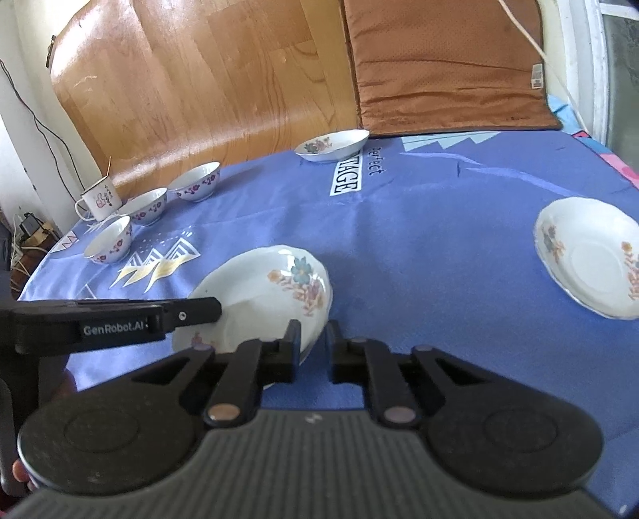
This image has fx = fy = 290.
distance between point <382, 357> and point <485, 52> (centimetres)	55
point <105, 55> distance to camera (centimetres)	45
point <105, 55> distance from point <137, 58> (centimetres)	11
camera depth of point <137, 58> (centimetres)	47
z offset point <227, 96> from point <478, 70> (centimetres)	14
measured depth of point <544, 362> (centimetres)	12
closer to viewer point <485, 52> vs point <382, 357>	point <382, 357>
